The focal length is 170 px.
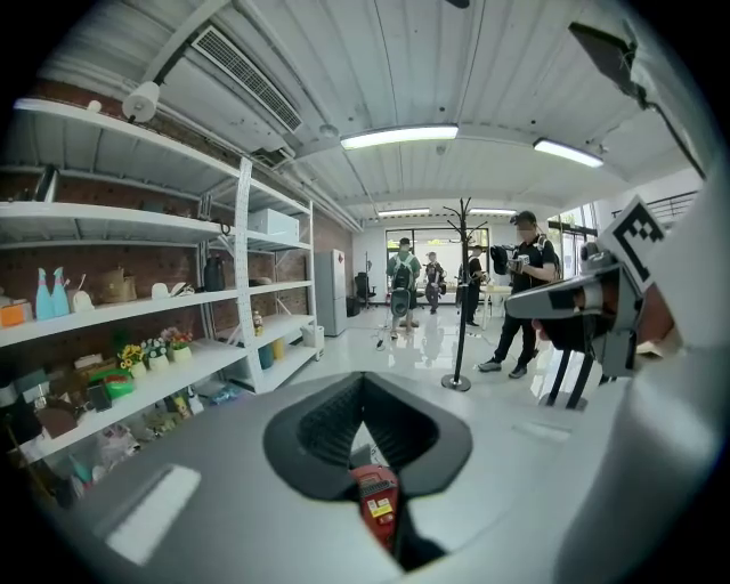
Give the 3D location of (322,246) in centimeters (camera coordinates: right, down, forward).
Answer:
(-88.5, -99.0, 347.9)

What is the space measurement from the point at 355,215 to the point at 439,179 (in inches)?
102.56

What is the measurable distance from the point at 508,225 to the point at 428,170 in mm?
3891

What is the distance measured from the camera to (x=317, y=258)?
2.683 m

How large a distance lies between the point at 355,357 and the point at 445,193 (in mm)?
3546

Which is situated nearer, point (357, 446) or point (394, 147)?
point (357, 446)

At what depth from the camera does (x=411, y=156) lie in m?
2.116

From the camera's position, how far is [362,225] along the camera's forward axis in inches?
205.62

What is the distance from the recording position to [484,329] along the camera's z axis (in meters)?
2.776

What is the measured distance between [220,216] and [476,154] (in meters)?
3.331

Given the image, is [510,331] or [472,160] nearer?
[510,331]

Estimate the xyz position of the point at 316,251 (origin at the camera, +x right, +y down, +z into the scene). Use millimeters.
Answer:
(-940, -837, 3255)

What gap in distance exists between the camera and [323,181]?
9.201 feet

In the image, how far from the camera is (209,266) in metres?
0.817

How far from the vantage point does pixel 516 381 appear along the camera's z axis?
4.144ft

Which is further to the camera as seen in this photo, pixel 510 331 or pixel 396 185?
pixel 396 185

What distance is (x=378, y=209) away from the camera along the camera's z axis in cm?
427.1
